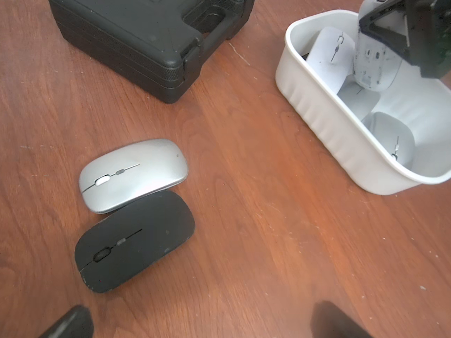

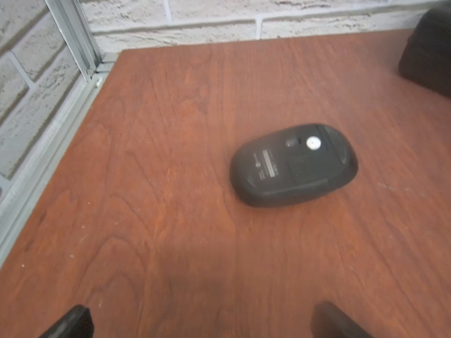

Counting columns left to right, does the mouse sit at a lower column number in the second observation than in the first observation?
no
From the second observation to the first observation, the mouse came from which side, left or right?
right
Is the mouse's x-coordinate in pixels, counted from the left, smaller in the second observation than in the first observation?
no
